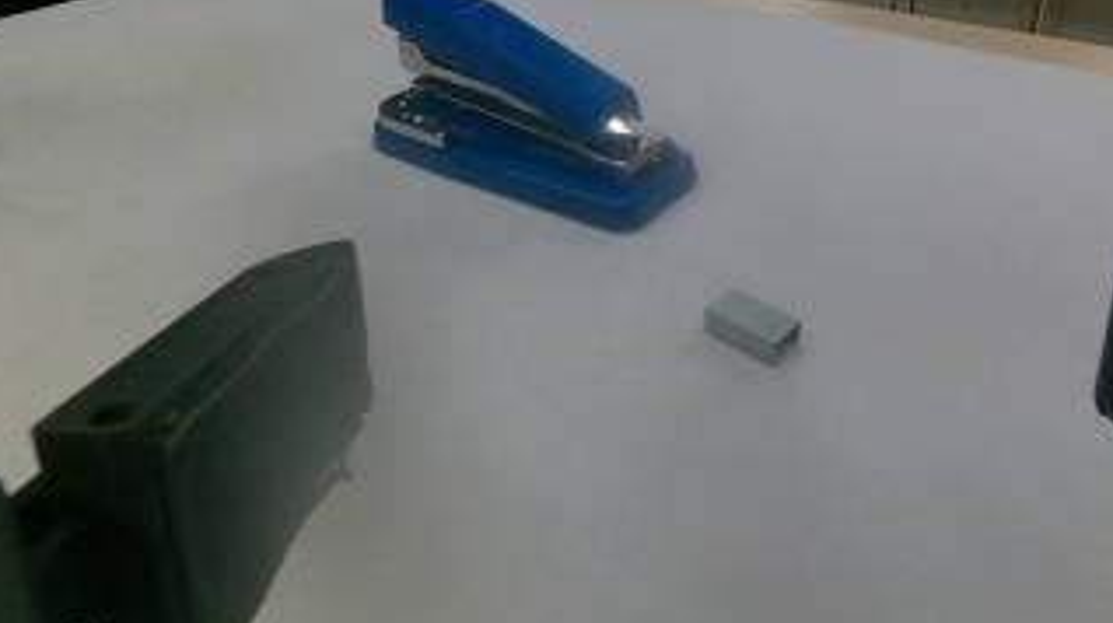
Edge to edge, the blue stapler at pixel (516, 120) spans 6.0 cm.
